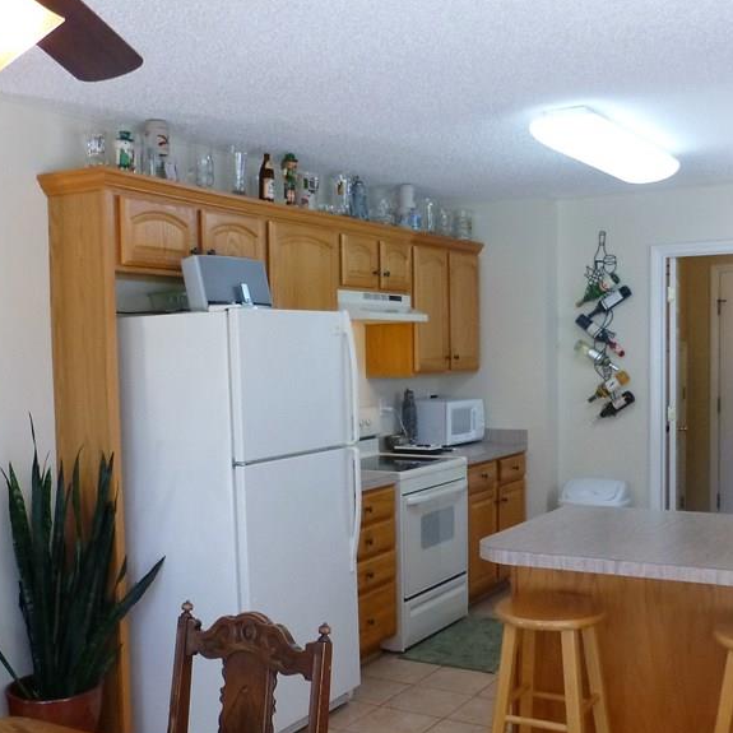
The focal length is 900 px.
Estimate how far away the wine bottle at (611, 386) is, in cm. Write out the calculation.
Edge pixels: (588, 402), (628, 373)
True span ≈ 29.4 cm
Apparent span = √((628 - 588)² + (402 - 373)²) = 49 px
Depth = focal length · true span / apparent span = 900 · 29.4 / 49 = 540.0 cm
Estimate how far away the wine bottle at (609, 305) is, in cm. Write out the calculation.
Edge pixels: (589, 319), (627, 286)
True span ≈ 31.0 cm
Apparent span = √((627 - 589)² + (319 - 286)²) = 50 px
Depth = focal length · true span / apparent span = 900 · 31.0 / 50 = 558.0 cm
